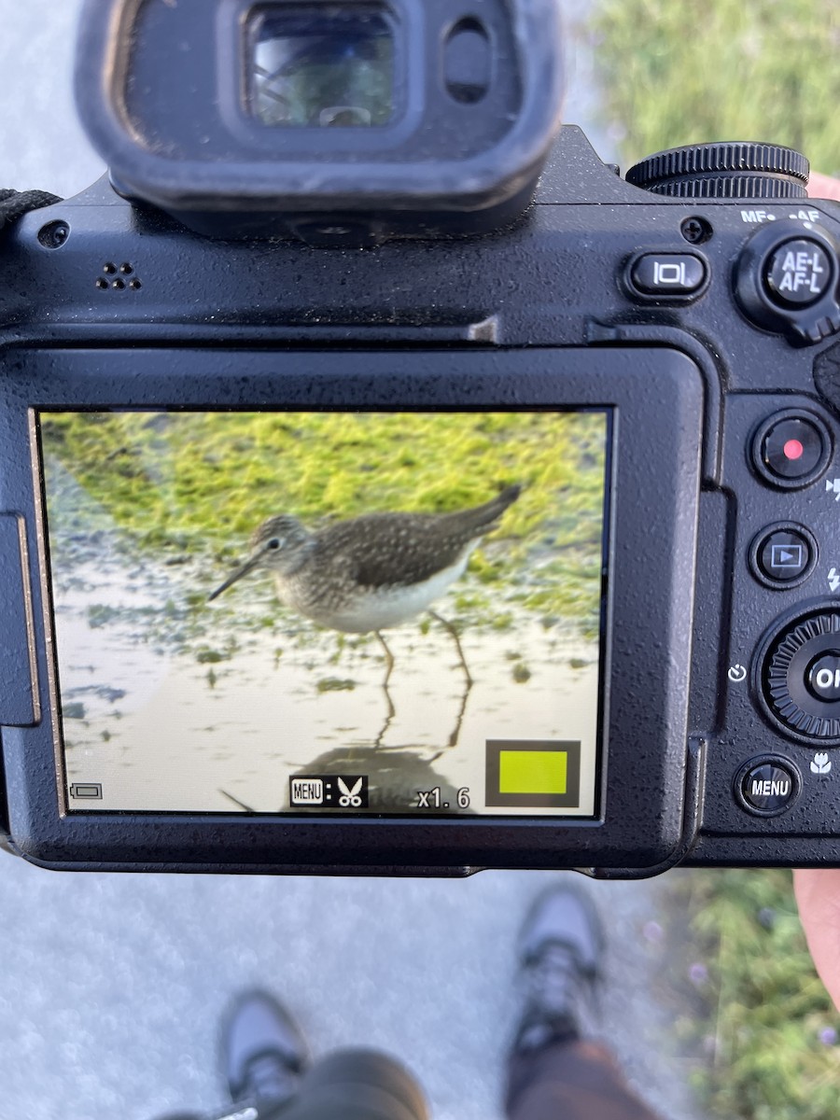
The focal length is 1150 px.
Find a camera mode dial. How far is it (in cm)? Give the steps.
Position in the image: (723, 172)
Opposite edges: (627, 172), (808, 169)
Size in the image = √((808 − 627)² + (172 − 169)²) = 181 px
Real size ≈ 2.1 cm
Distance from the camera = focal length × real size / size in the image = 1150 × 2.1 / 181 = 13.3 cm
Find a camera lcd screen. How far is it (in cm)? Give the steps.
Position in the image: (329, 611)
Opposite edges: (51, 603), (603, 621)
Size in the image = √((603 − 51)² + (621 − 603)²) = 552 px
Real size ≈ 6.5 cm
Distance from the camera = focal length × real size / size in the image = 1150 × 6.5 / 552 = 13.5 cm
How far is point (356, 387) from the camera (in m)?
0.13
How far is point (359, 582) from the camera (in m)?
0.14
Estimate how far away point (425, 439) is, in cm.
13.2
